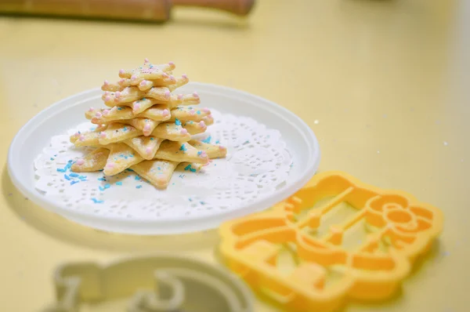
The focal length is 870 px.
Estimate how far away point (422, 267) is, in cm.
43.9
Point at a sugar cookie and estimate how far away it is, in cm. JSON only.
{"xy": [146, 128], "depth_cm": 48.3}
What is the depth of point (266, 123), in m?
0.555
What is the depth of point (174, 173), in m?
0.500
